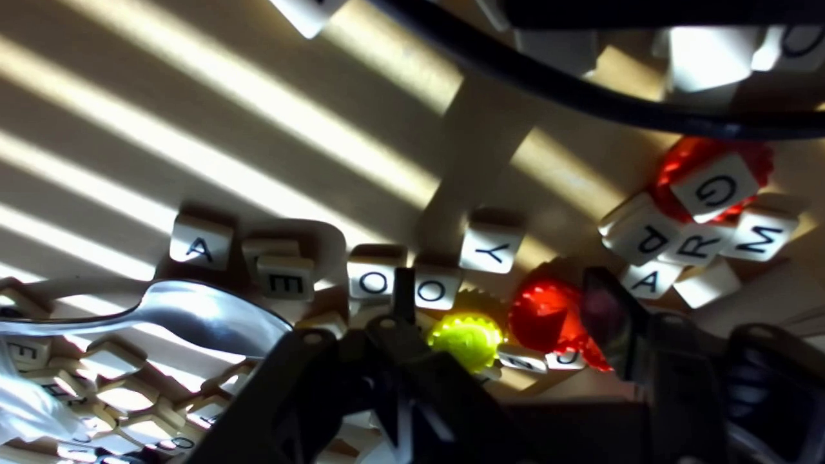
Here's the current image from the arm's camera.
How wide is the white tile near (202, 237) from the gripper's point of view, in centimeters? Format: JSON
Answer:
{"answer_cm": 1.9}
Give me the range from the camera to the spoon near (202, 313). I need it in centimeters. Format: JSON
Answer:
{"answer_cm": 17.2}
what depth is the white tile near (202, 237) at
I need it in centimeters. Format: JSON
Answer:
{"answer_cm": 15.7}
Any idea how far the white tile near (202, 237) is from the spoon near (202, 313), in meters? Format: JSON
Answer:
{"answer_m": 0.032}
